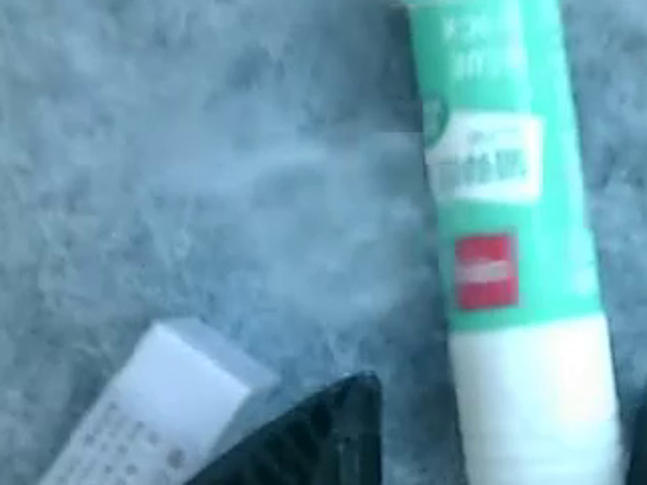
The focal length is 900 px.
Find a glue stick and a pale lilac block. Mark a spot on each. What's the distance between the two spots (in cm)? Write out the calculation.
Glue stick: at (503, 209), depth ≈ 12.6 cm
Pale lilac block: at (113, 471), depth ≈ 12.6 cm
Difference across the image ≈ 6.5 cm
Depth difference = 12.6 − 12.6 = 0.0 cm
Straight-line distance = √(difference across the image² + depth difference²) = √(6.5² + 0.0²) = 6.5 cm
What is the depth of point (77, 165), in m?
0.141
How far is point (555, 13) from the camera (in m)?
0.131
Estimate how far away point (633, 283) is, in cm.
13.9
